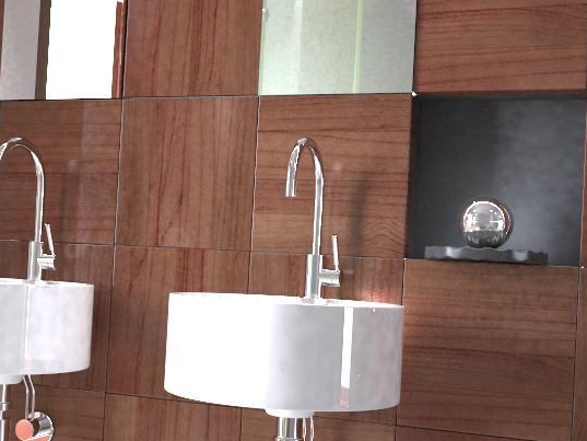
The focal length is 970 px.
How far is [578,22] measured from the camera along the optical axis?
1.80 meters

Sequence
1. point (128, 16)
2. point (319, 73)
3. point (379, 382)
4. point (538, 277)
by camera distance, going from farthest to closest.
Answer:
1. point (128, 16)
2. point (319, 73)
3. point (538, 277)
4. point (379, 382)

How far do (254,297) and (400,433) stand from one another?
382 millimetres

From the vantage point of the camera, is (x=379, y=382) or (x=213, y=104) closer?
(x=379, y=382)

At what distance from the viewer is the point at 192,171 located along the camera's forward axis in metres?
2.02

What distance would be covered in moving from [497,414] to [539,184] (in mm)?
452

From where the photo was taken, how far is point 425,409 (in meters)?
1.84

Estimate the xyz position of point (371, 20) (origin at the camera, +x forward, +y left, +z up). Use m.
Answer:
(1.92, -0.15, 0.39)

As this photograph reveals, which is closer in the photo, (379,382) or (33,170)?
(379,382)

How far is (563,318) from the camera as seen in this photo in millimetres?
1771

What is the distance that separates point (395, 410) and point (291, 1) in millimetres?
836

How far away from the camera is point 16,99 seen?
2.17 metres

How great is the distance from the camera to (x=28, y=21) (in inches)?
85.6

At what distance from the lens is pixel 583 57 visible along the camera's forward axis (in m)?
1.79

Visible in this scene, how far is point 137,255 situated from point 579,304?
90cm

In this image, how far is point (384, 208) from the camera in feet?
6.19

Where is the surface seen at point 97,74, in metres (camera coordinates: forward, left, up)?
(2.11, 0.43, 0.32)

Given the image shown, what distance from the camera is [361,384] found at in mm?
1550

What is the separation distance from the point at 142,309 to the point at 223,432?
312mm

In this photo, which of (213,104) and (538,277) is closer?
(538,277)

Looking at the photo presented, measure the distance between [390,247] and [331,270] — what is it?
0.13 metres

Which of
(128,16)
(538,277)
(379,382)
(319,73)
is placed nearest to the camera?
(379,382)

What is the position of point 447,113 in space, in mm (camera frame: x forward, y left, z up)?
(1981, -309, 215)
